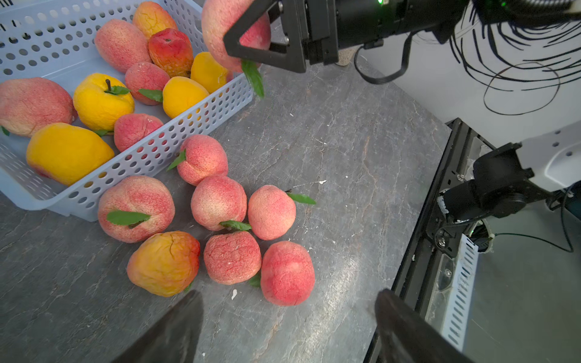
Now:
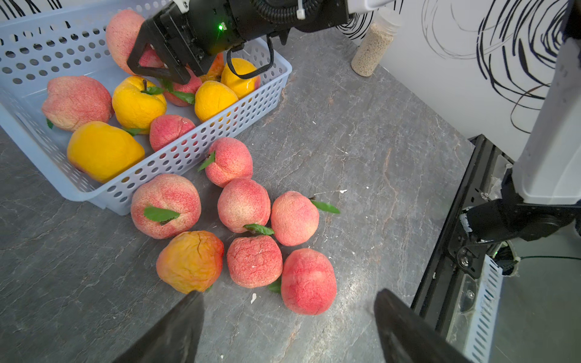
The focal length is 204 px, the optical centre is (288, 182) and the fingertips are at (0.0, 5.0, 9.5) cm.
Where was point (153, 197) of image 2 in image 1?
[119, 201]
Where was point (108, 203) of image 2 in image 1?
[72, 210]
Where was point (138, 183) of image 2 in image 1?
[104, 187]
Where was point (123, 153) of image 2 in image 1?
[90, 156]
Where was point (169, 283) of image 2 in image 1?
[142, 287]
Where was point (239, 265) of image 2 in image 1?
[214, 262]
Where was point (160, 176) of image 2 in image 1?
[128, 179]
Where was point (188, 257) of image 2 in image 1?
[160, 259]
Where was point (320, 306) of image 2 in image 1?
[297, 296]
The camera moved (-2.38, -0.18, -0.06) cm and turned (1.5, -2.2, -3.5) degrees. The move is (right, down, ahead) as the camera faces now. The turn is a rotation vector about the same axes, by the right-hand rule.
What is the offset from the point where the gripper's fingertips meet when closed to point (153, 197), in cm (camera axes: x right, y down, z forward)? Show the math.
Same point in image 1: (119, 201)
Lens distortion: small
Without the rotation = (119, 201) rotated by (-1.5, 2.2, 3.5) degrees = (131, 196)
Shift in x = 131 − 153 = -22 px
Pixels from centre = 131 − 288 = -157 px
Depth = (focal length × move right − pixels from centre × move ahead) / shift = (204 × (-2.38) − (-157) × (-0.06)) / (-22) = (-485.52 − 9.42) / (-22) = -494.94 / (-22) = 22.5 cm
Right of the camera ≈ -15.0 cm
Down from the camera ≈ 1.5 cm
From the fingertips = (right, down, depth) − fingertips = (-15.0, 1.5, 22.5) − (0.0, 5.0, 9.5) = (-15.0, -3.5, 13.0) cm
Would closing now pinch that exact spot? no
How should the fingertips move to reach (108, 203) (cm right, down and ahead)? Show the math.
Same point in image 1: (72, 210)
Lens distortion: small
Without the rotation = (72, 210) rotated by (-1.5, 2.2, 3.5) degrees = (86, 202)
Shift in x = 86 − 108 = -22 px
Pixels from centre = 86 − 288 = -202 px
Depth = (focal length × move right − pixels from centre × move ahead) / shift = (204 × (-2.38) − (-202) × (-0.06)) / (-22) = (-485.52 − 12.12) / (-22) = -497.64 / (-22) = 22.6 cm
Right of the camera ≈ -20.1 cm
Down from the camera ≈ 2.1 cm
From the fingertips = (right, down, depth) − fingertips = (-20.1, 2.1, 22.6) − (0.0, 5.0, 9.5) = (-20.1, -2.9, 13.1) cm
Would closing now pinch that exact spot? no
